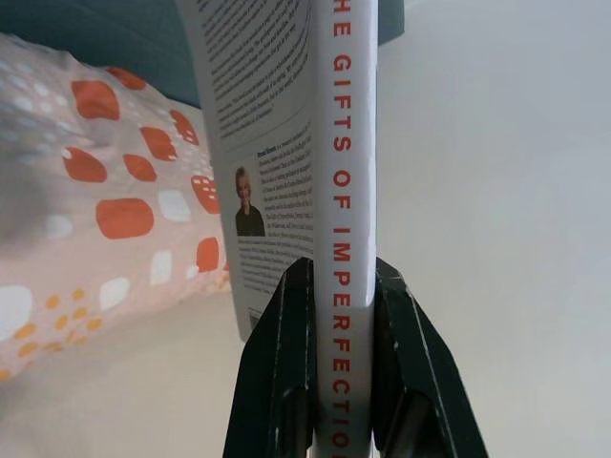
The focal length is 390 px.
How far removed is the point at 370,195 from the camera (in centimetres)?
7.3

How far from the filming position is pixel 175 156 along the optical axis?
53.9cm

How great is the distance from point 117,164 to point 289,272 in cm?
41.6

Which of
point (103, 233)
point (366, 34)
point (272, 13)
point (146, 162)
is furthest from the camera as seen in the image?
point (146, 162)

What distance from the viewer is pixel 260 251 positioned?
160mm

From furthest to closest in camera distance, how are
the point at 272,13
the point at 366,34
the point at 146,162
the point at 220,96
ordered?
the point at 146,162
the point at 220,96
the point at 272,13
the point at 366,34

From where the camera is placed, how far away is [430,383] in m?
0.063

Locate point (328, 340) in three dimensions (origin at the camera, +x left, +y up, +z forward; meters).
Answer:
(-0.004, -0.021, 0.075)

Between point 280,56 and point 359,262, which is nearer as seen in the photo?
point 359,262

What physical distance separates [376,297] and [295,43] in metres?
0.079

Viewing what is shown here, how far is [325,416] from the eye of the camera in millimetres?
77

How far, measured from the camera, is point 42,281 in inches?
12.84

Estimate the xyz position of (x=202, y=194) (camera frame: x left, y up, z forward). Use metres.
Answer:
(0.150, 0.049, 0.562)

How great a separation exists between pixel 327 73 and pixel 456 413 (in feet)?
0.203

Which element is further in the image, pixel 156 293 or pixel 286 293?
pixel 156 293

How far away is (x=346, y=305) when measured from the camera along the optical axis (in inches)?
2.92

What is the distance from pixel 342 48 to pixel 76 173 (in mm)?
389

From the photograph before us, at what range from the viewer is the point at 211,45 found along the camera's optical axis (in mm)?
162

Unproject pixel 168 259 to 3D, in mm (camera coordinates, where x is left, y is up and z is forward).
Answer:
(162, -35, 456)

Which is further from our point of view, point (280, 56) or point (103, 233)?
point (103, 233)

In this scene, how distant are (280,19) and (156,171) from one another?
0.410 meters

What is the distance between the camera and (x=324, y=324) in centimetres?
7.5

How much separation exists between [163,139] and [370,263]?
52.1cm
